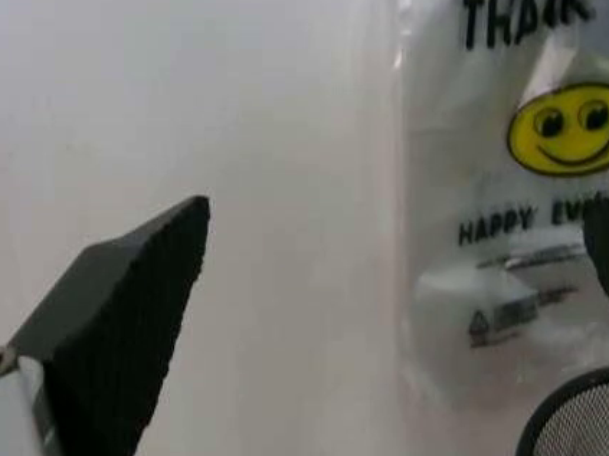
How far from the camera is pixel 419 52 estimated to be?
0.339 m

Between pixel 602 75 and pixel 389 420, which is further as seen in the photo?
pixel 389 420

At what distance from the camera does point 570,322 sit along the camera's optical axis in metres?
0.401

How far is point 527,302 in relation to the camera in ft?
1.303

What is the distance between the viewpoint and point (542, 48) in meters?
0.356

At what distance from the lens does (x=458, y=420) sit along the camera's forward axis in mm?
464

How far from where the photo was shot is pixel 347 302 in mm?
428

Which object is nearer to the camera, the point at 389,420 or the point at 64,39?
the point at 64,39

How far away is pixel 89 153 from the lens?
1.252 ft

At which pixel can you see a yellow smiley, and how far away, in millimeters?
[578, 130], 367 millimeters

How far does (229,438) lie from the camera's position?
1.492 feet

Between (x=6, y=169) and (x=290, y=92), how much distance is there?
22.3 cm

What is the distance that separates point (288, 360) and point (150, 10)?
0.250m

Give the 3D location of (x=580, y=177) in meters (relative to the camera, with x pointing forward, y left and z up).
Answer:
(0.376, -0.236, 0.032)

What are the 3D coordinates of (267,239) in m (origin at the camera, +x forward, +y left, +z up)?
(0.409, 0.031, -0.007)

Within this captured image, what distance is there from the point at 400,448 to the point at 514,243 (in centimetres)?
19.5

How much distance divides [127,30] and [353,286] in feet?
0.793
